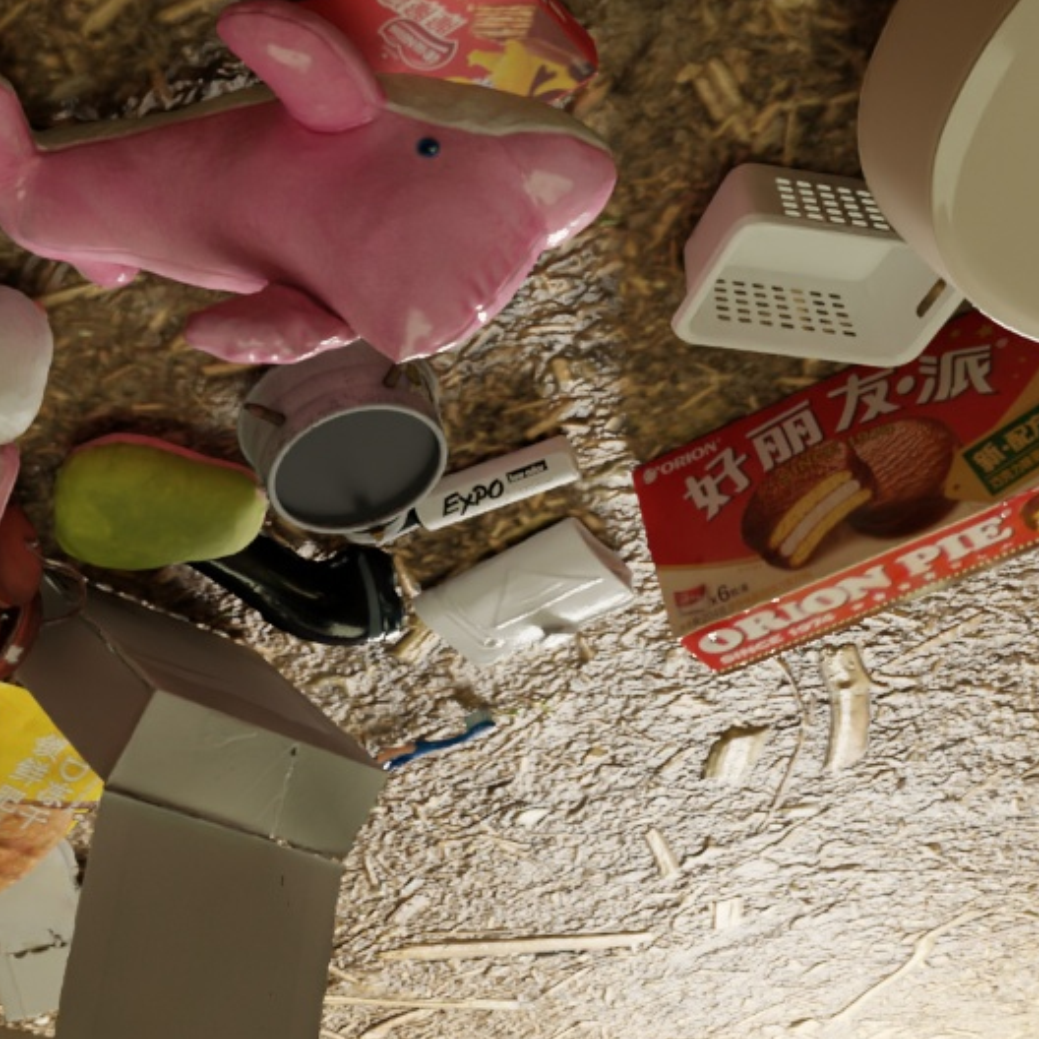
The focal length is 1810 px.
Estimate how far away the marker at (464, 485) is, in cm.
97.2
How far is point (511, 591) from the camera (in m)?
1.042
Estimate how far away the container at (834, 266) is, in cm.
83.3
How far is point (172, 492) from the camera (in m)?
0.900
